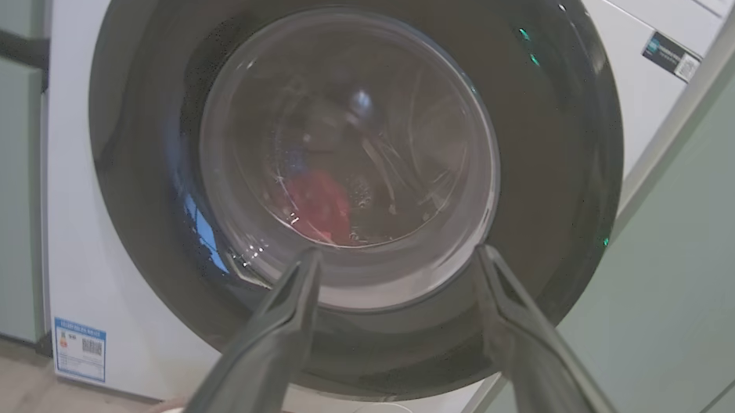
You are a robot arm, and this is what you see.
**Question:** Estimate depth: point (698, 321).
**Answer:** Maybe 508 millimetres.

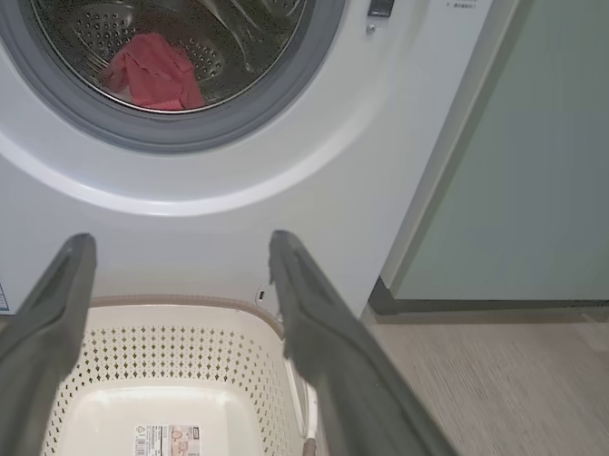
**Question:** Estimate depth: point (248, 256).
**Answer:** Maybe 589 millimetres.

